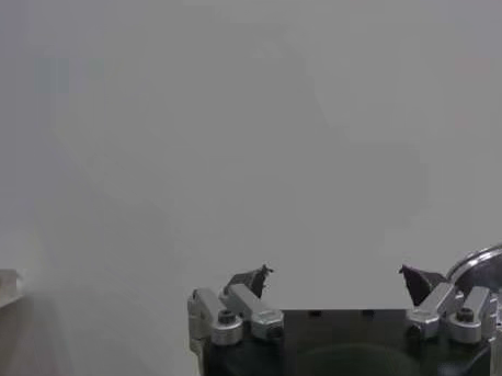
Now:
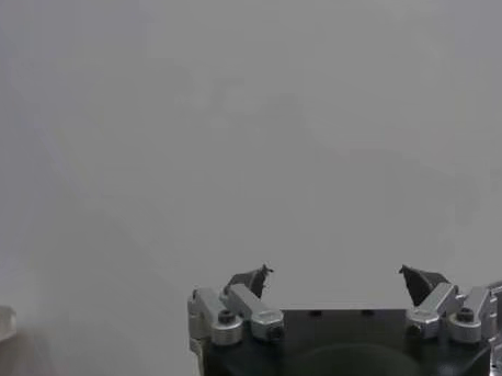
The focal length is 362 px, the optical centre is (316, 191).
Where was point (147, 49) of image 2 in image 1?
[143, 5]
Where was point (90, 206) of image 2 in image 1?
[90, 170]
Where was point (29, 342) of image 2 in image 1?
[35, 305]
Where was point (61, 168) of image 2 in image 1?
[59, 130]
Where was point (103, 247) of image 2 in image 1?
[105, 211]
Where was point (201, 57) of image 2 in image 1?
[199, 13]
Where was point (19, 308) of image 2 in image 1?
[24, 272]
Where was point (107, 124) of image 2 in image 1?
[105, 85]
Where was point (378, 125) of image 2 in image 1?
[384, 86]
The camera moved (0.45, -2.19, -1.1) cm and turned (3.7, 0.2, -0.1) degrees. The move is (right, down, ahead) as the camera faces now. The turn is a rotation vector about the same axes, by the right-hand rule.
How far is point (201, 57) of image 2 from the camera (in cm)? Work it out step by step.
Same point in image 1: (199, 13)
Lens distortion: small
Without the rotation = (199, 13) rotated by (-3.7, -0.2, 0.1) degrees = (201, 41)
Parallax in y = 41 - 57 = -16 px
Pixels from centre = 41 - 191 = -150 px
Depth = (focal length * move down - pixels from centre * move ahead) / parallax = (362 * (-2.19) - (-150) * (-1.1)) / (-16) = (-792.78 - 165) / (-16) = -957.78 / (-16) = 59.9 cm
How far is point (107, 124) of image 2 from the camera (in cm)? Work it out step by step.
Same point in image 1: (105, 85)
Lens distortion: small
Without the rotation = (105, 85) rotated by (-3.7, -0.2, 0.1) degrees = (107, 109)
Parallax in y = 109 - 124 = -15 px
Pixels from centre = 109 - 191 = -82 px
Depth = (focal length * move down - pixels from centre * move ahead) / parallax = (362 * (-2.19) - (-82) * (-1.1)) / (-15) = (-792.78 - 90.2) / (-15) = -882.98 / (-15) = 58.9 cm
